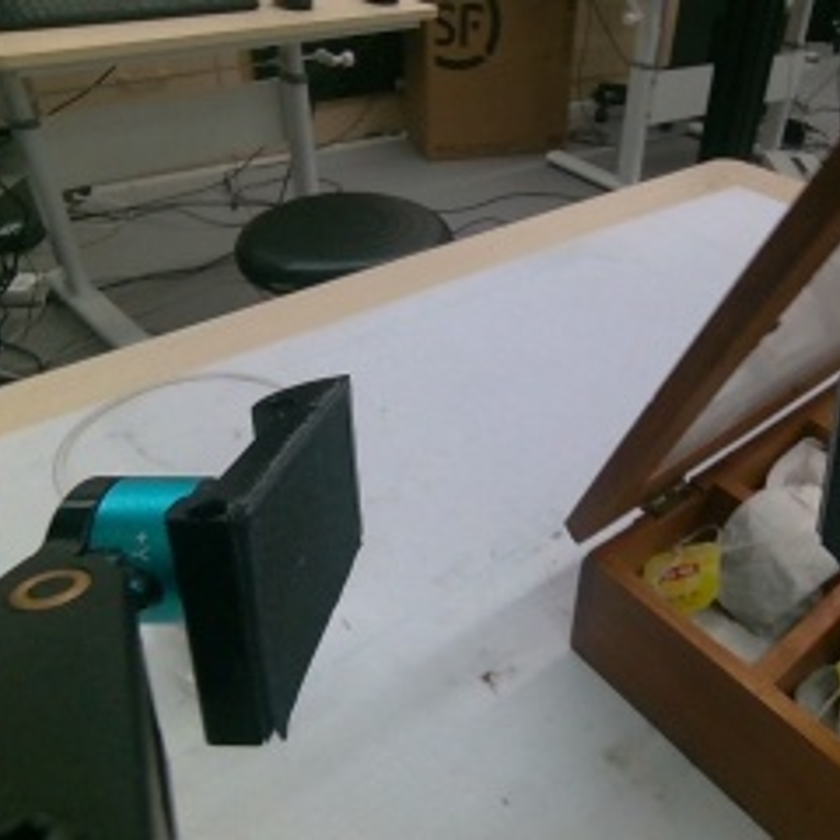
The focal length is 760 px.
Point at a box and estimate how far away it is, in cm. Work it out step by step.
Position in the image: (484, 99)
Edge pixels: (407, 80), (568, 80)
Size in pixels = 568 − 407 = 161 px
Real size ≈ 55.6 cm
Depth = focal length × real size ÷ size in pixels = 760 × 55.6 ÷ 161 = 262.5 cm
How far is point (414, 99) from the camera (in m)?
2.568
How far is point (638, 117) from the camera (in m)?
2.313
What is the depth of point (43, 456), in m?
0.348
